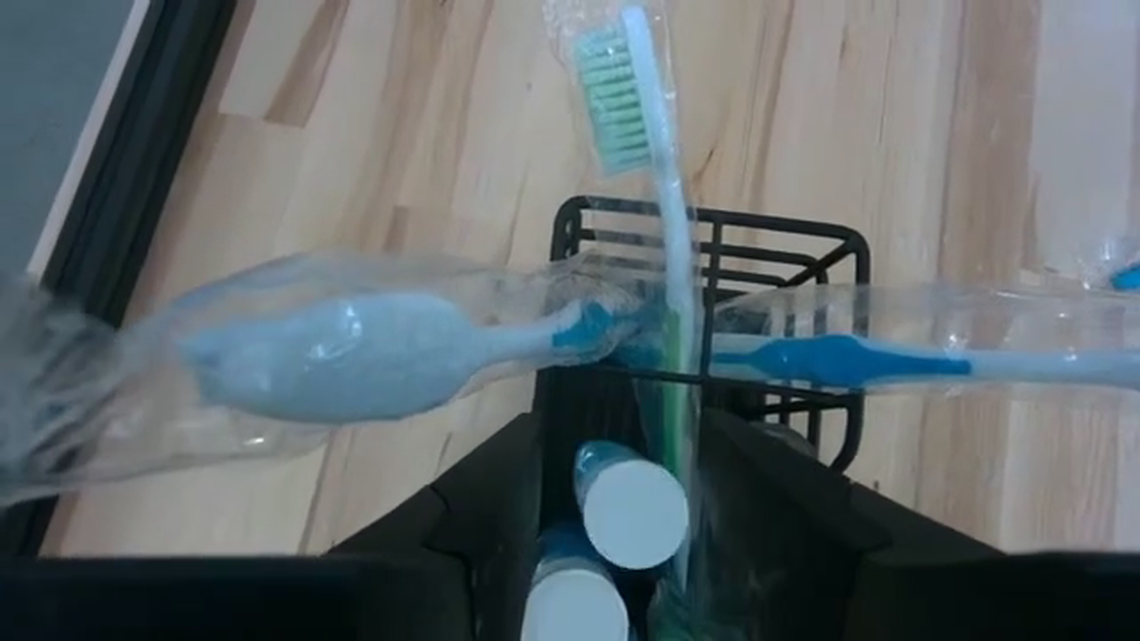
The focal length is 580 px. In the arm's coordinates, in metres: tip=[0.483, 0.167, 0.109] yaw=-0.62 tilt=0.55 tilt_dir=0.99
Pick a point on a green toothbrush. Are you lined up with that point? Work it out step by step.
Green toothbrush: pixel (675, 235)
Where the gripper would land: (609, 436)
Gap right in the picture: about 0.013 m
Gap up in the picture: about 0.042 m
Picture right, in the arm's axes = (cos(yaw), sin(yaw)) = (cos(-0.62), sin(-0.62)) = (0.814, -0.581)
Picture up, in the arm's axes = (-sin(yaw), cos(yaw)) = (0.581, 0.814)
Move = gap right * picture right + gap up * picture up = 0.013 * (0.814, -0.581) + 0.042 * (0.581, 0.814) = (0.035, 0.027) m
New position = tip + move = (0.483, 0.167) + (0.035, 0.027) = (0.518, 0.194) m
Distance to move = sqrt(0.035^2 + 0.027^2) = 0.044 m
Lined up (within 0.02 m)? 0.044 >= 0.02, so no
